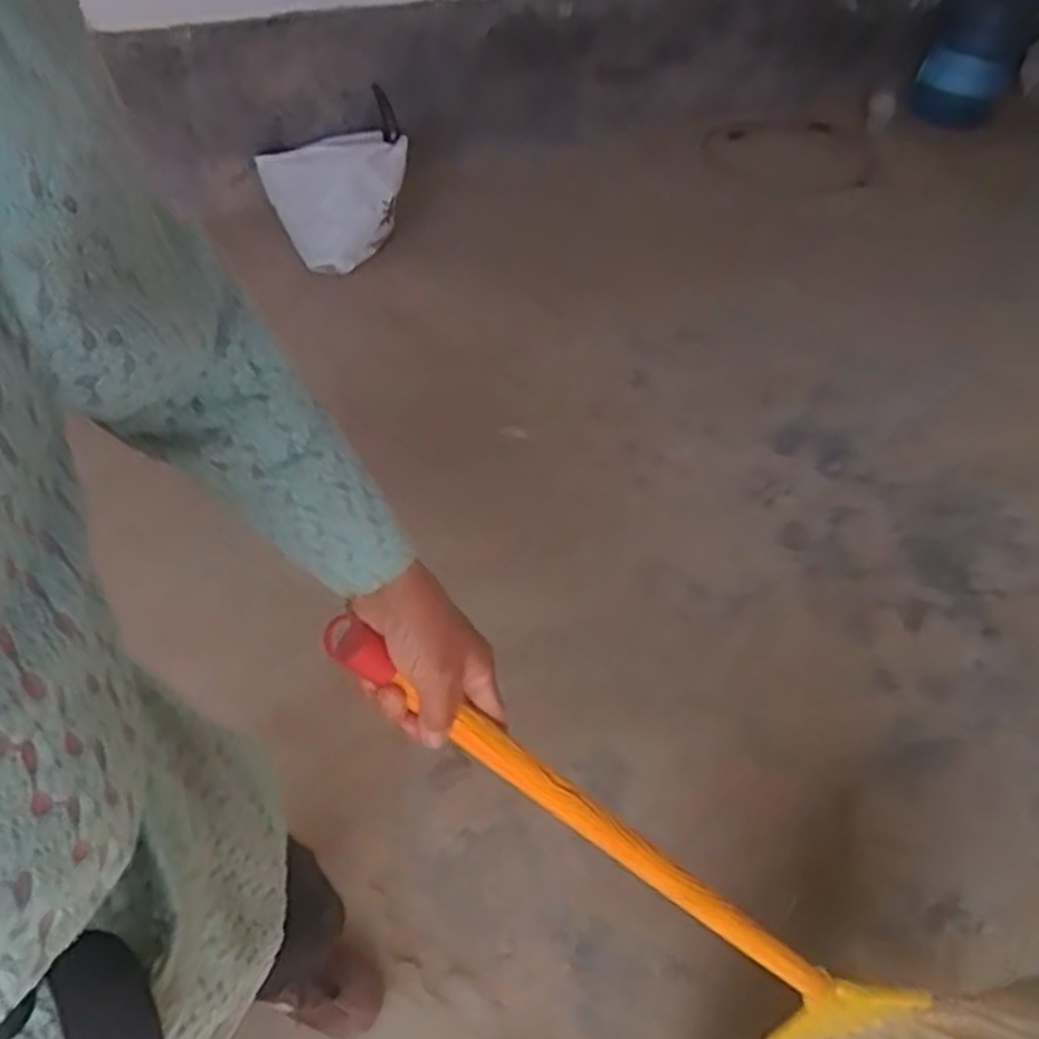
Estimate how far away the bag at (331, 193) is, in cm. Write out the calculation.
Opposite edges: (255, 161), (406, 161)
Actual size ~ 31.3 cm
Size in the image = 406 - 255 = 151 px
Focal length ~ 880 px
Distance = focal length * actual size / size in the image = 880 * 31.3 / 151 = 182.4 cm
